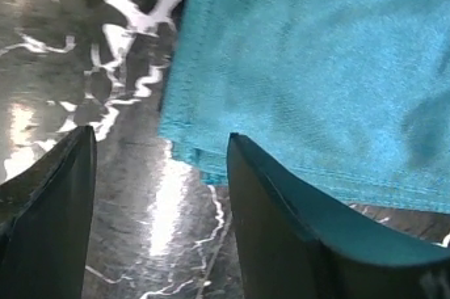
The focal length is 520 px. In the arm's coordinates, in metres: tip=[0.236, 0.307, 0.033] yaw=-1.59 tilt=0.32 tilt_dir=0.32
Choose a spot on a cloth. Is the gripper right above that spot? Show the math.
Cloth: at (381, 22)
Where the gripper would land: (165, 99)
Gap right in the image ~ 0.062 m
Gap up in the image ~ 0.030 m
Image right, in the arm's axes = (cos(yaw), sin(yaw)) = (cos(-1.59), sin(-1.59)) = (-0.019, -1.000)
Image up, in the arm's axes = (-sin(yaw), cos(yaw)) = (1.000, -0.019)
Move = gap right * image right + gap up * image up = 0.062 * (-0.019, -1.000) + 0.030 * (1.000, -0.019) = (0.029, -0.063) m
Goal = tip + move = (0.236, 0.307) + (0.029, -0.063) = (0.265, 0.244) m
Distance to move = sqrt(0.029**2 + (-0.063)**2) = 0.069 m
Lined up (within 0.02 m)? 0.069 >= 0.02, so no
